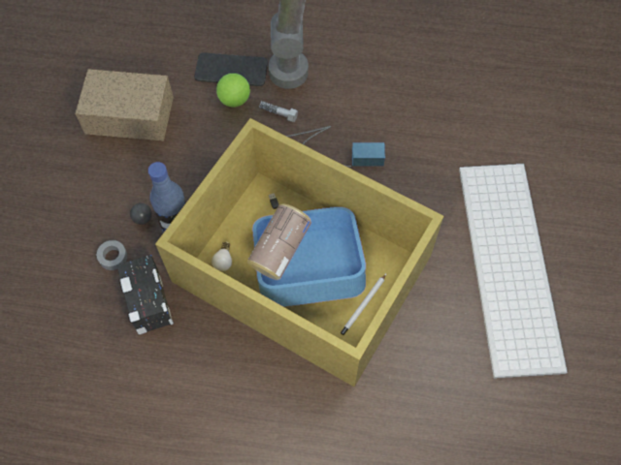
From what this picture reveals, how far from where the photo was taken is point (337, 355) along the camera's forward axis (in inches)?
51.33

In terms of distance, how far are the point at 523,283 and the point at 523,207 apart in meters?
0.162

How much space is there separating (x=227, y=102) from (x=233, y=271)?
0.370 m

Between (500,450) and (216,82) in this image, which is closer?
(500,450)

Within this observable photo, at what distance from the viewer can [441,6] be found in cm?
179.5

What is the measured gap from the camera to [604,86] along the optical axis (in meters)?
1.695

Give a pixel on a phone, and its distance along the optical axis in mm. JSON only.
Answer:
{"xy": [231, 64], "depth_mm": 1716}

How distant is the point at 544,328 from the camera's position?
56.67 inches

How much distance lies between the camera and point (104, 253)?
1.518m

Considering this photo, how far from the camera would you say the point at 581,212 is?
156.2 centimetres

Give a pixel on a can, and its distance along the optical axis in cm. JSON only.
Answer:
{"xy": [279, 241], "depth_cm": 135.4}

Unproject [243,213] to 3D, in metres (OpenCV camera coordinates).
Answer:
(-0.134, -0.038, 1.562)

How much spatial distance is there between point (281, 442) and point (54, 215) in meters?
0.639

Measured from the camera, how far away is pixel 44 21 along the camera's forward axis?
1.782m

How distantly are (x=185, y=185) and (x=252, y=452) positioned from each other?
55.2cm

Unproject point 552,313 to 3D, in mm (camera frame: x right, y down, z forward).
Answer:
(447, 150, 1455)

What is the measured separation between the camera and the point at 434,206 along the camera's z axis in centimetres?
157.0

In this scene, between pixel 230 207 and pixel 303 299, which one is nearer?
pixel 303 299

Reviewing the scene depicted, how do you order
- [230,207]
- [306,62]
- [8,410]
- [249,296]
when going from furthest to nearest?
1. [306,62]
2. [230,207]
3. [8,410]
4. [249,296]
